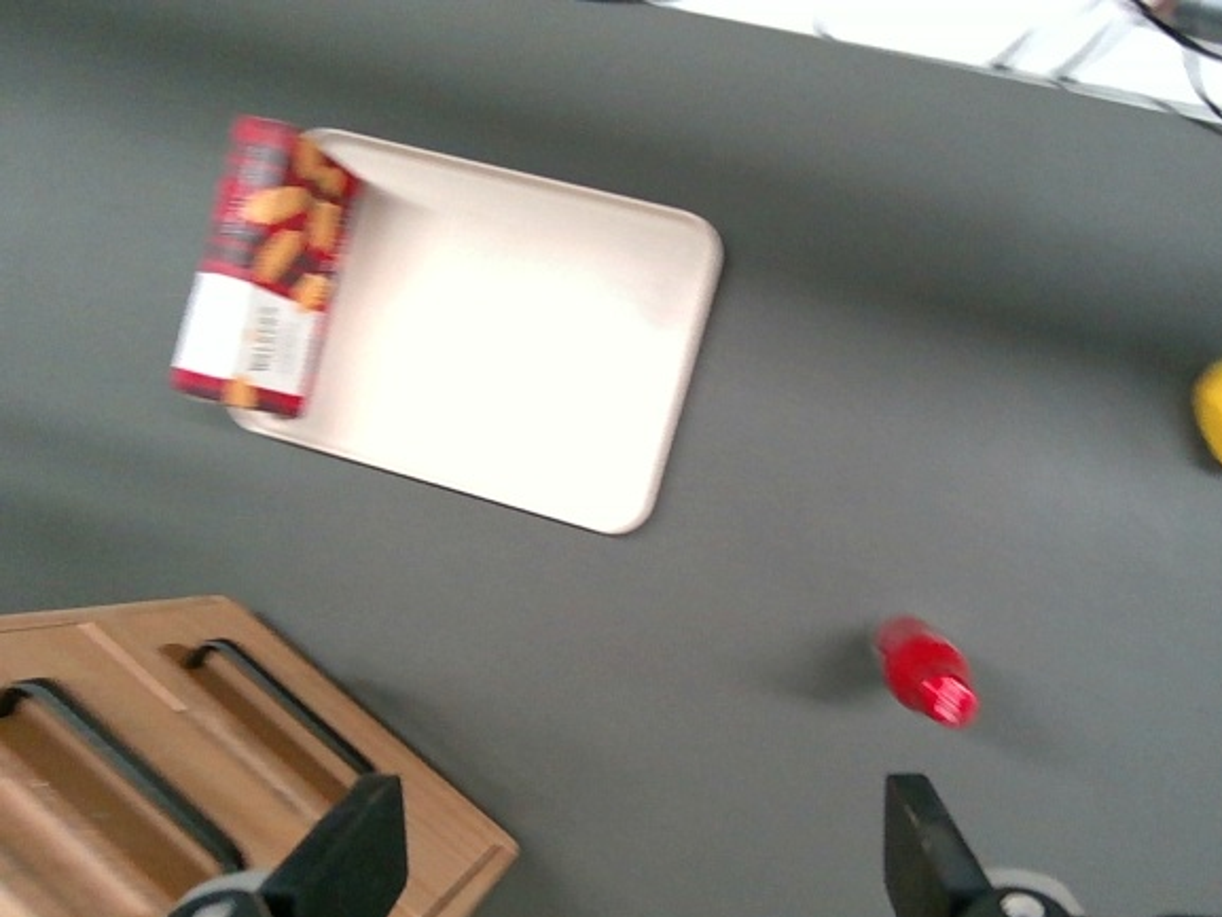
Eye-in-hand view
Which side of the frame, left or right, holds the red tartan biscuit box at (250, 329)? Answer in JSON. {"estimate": "left"}
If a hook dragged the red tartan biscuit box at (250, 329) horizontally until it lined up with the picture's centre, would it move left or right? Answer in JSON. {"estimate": "right"}
